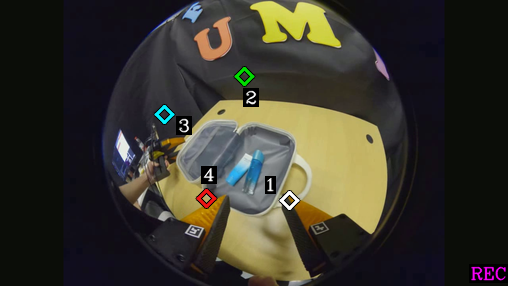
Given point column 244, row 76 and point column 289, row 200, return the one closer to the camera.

point column 289, row 200

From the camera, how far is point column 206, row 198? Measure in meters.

~0.442 meters

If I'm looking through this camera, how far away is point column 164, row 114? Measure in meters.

~0.723 meters

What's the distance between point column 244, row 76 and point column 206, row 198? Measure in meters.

~0.670 meters

